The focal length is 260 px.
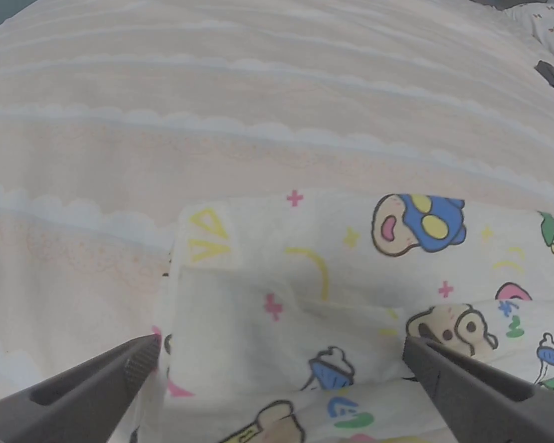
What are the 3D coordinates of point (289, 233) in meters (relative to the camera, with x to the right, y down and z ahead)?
(0.005, 0.005, 0.101)

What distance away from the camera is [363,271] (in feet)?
0.320

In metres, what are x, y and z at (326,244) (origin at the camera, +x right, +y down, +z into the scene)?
(0.019, 0.009, 0.100)

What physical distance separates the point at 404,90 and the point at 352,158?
0.346 feet

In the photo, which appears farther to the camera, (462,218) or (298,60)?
(298,60)

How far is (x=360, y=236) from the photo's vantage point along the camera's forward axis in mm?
100

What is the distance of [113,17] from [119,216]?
32.4 centimetres

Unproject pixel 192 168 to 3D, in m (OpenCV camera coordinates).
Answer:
(-0.044, -0.028, 0.130)

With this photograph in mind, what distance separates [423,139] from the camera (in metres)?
0.156

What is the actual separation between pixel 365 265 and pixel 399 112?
0.132m

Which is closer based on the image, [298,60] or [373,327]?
[373,327]

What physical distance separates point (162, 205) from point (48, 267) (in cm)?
6.3

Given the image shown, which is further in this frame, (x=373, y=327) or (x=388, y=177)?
(x=388, y=177)

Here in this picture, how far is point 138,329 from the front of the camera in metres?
0.089

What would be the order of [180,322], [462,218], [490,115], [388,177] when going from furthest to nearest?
1. [490,115]
2. [388,177]
3. [462,218]
4. [180,322]

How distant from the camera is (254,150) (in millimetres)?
138

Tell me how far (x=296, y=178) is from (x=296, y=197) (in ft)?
0.081

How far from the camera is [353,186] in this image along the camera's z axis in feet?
0.427

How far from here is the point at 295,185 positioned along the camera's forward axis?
0.419 feet

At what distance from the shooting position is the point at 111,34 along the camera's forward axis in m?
0.215

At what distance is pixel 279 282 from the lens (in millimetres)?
92

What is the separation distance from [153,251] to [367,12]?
408 mm

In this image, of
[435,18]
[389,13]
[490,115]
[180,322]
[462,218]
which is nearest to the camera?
[180,322]
